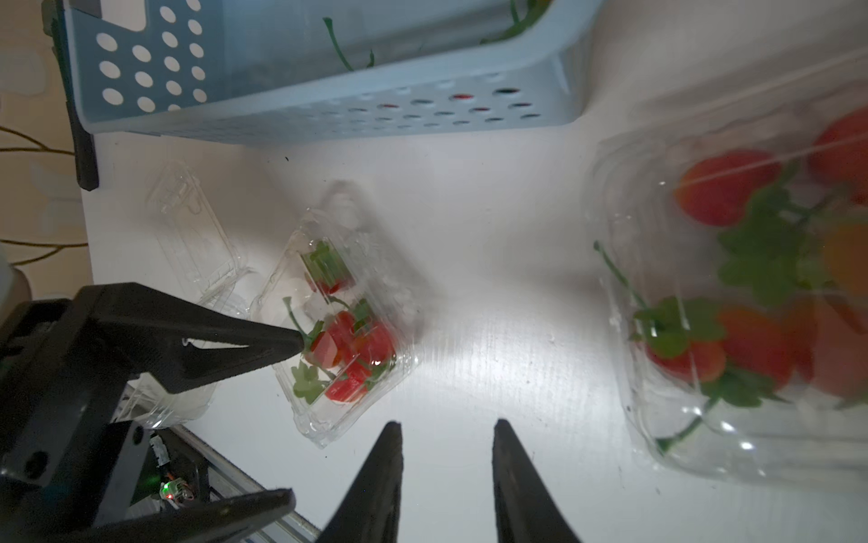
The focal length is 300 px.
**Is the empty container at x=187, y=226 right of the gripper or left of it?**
For the empty container at x=187, y=226, it's left.

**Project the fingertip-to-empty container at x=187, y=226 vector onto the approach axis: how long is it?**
21.1 centimeters along the approach axis.

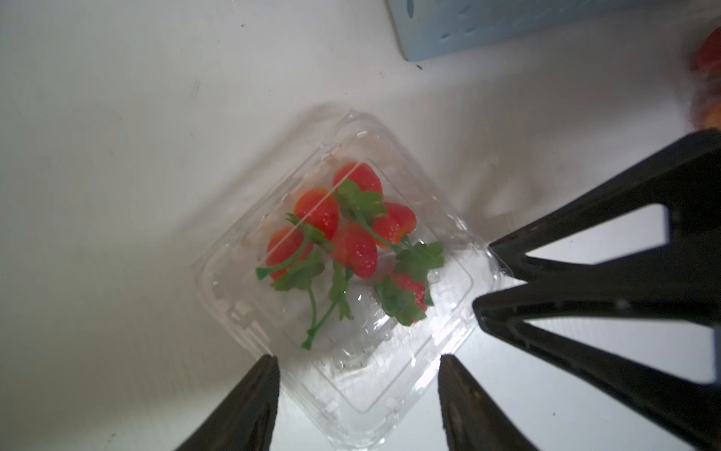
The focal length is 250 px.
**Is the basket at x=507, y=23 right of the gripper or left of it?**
For the basket at x=507, y=23, it's right.

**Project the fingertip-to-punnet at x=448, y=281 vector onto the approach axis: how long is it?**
5.0 centimeters along the approach axis.

